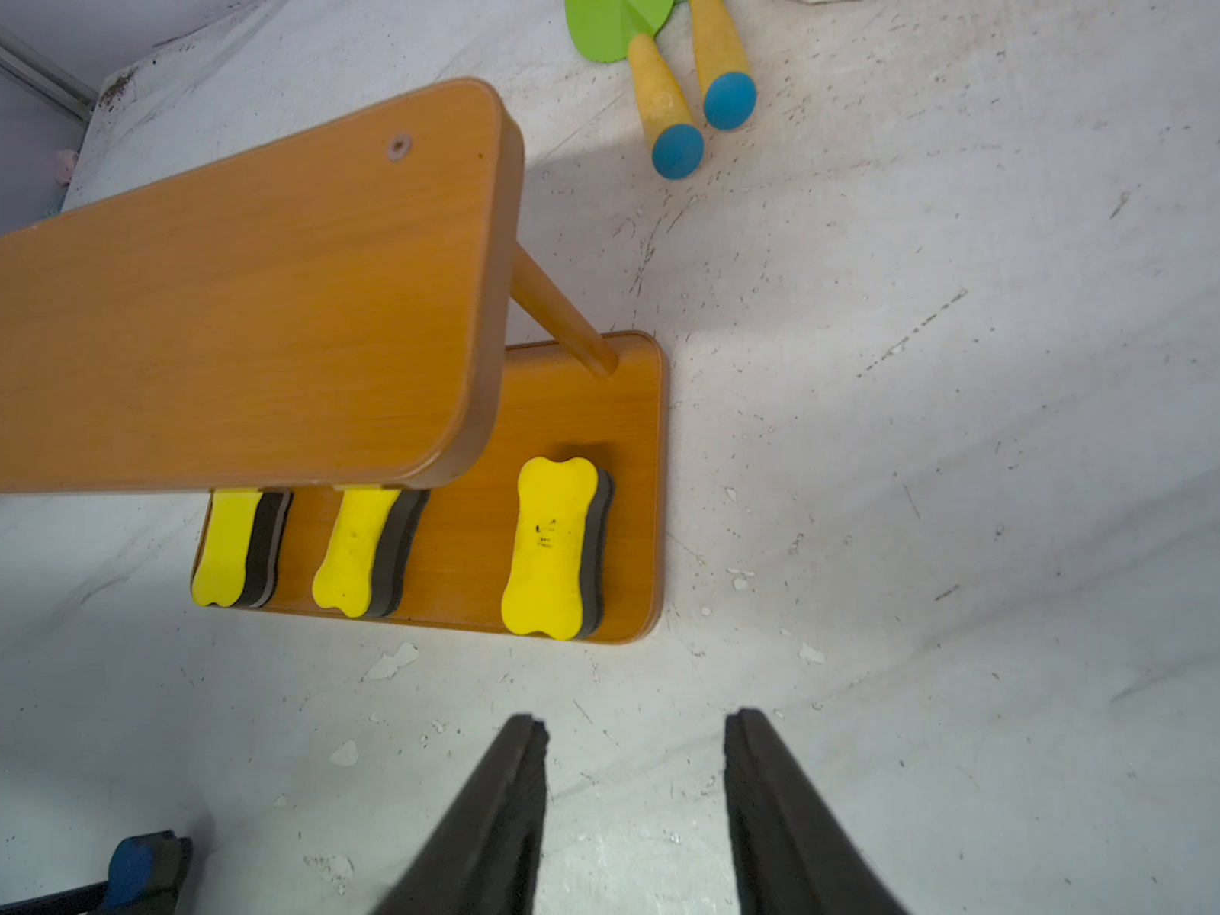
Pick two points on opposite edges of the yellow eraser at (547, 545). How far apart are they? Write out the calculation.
True size ≈ 3.8 cm
Opposite edges: (514, 542), (602, 552)
Size in the image = √((602 − 514)² + (552 − 542)²) = 89 px
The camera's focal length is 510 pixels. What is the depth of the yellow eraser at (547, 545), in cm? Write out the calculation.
Distance = focal length × true size / size in the image = 510 × 3.8 / 89 = 21.8 cm
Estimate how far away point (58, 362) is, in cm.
16.5
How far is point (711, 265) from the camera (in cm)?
25.9
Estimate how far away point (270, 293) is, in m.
0.13
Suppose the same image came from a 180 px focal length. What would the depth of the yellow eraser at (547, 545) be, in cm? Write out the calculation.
Distance = focal length × true size / size in the image = 180 × 3.8 / 89 = 7.7 cm
